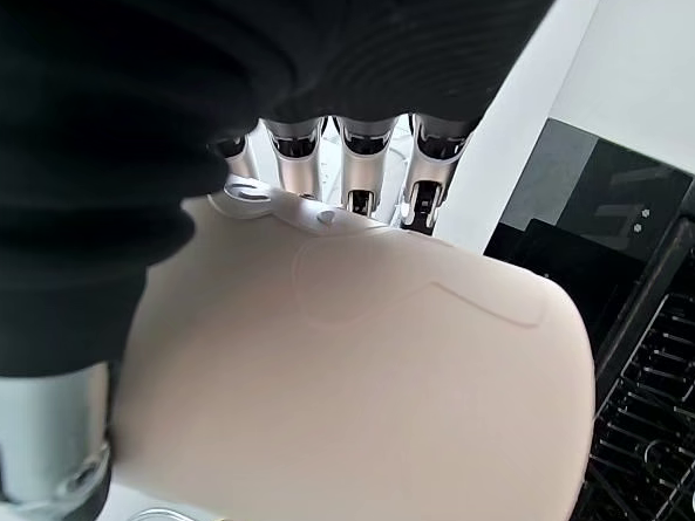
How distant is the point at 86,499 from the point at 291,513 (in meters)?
0.046

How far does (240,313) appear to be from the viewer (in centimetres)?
9.3

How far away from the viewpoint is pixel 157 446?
8.8 centimetres

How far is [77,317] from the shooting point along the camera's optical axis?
2.34 inches

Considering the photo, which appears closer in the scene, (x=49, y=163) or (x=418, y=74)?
(x=49, y=163)

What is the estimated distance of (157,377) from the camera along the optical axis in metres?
0.089

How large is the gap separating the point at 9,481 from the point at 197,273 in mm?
54

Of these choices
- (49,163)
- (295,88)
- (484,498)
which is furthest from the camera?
(484,498)

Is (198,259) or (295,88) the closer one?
(295,88)

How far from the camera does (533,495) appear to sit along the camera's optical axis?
0.089 meters

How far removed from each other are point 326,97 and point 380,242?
40 millimetres

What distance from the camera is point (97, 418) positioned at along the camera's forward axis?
0.243ft

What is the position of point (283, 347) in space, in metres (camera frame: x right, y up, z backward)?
(-0.016, -0.022, -0.093)

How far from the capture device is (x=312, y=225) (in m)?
0.103

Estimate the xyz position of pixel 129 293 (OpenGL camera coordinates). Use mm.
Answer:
(-40, -6, -66)

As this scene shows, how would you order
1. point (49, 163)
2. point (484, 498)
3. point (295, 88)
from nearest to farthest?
point (49, 163)
point (295, 88)
point (484, 498)

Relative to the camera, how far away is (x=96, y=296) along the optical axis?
60mm

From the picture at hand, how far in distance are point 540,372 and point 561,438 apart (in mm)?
16

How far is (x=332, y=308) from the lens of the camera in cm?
9.8

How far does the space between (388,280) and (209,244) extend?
0.049 meters

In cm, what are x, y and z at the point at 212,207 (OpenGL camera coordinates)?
(-3.6, 1.4, -9.8)

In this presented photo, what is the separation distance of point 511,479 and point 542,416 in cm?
1.7
